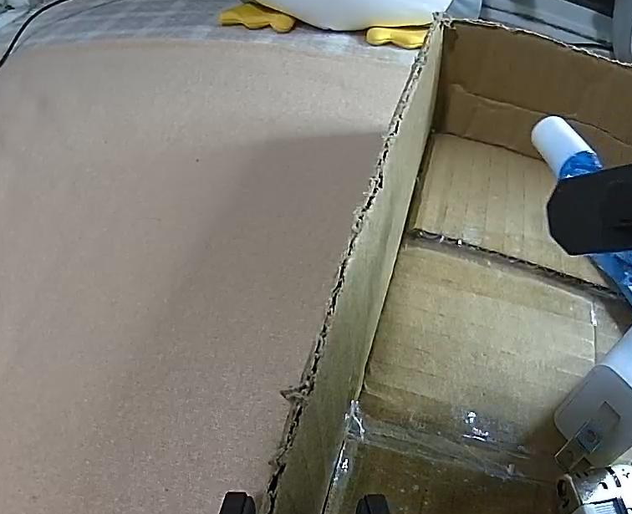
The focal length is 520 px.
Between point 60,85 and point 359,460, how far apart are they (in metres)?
0.295

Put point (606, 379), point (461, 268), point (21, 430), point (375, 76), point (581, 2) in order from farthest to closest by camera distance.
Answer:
point (581, 2) → point (375, 76) → point (461, 268) → point (21, 430) → point (606, 379)

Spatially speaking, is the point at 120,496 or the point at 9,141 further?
the point at 9,141

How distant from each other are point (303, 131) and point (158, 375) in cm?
14.2

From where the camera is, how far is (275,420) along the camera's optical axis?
145mm

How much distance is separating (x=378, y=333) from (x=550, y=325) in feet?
0.207

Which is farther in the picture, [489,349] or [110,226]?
[110,226]

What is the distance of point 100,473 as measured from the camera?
131 millimetres

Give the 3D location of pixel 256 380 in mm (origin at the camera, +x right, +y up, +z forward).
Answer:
(-18, -38, 154)

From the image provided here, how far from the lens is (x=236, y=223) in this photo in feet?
0.659

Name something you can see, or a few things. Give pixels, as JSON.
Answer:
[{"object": "open cardboard box", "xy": [370, 236]}]

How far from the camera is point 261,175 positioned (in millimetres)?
222

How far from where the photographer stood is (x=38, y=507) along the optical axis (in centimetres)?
12.2

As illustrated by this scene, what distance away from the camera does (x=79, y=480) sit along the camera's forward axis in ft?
0.423

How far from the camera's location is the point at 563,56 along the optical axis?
20.4cm

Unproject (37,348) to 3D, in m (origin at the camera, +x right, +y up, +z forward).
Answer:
(-0.098, -0.028, 0.159)

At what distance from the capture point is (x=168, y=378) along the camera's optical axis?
0.153m

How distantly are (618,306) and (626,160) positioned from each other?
91 millimetres
